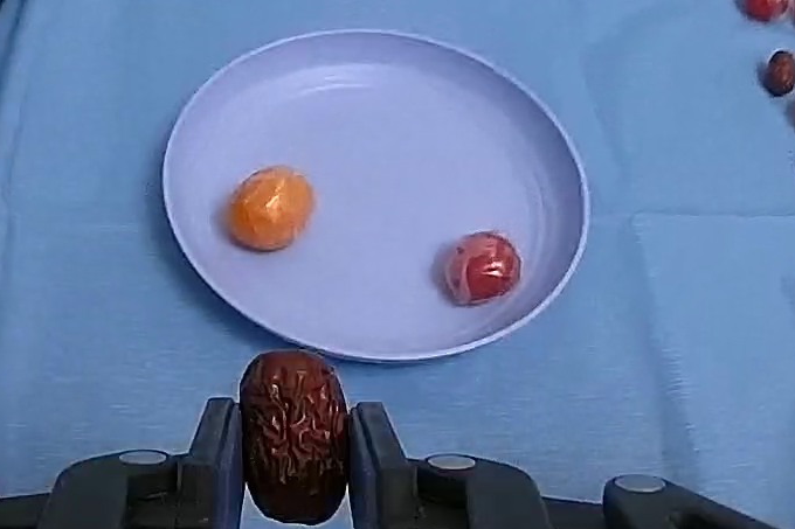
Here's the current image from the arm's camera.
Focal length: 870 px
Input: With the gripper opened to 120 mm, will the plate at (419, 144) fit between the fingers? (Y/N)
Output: N
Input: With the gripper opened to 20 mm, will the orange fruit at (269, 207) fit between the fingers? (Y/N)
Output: N
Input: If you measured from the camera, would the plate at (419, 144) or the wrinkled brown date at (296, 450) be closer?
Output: the wrinkled brown date
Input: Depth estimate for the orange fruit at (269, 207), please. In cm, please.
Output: 37.8 cm
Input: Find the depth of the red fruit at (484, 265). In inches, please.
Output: 14.4 in
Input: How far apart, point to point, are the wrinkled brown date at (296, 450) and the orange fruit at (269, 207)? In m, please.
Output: 0.252 m
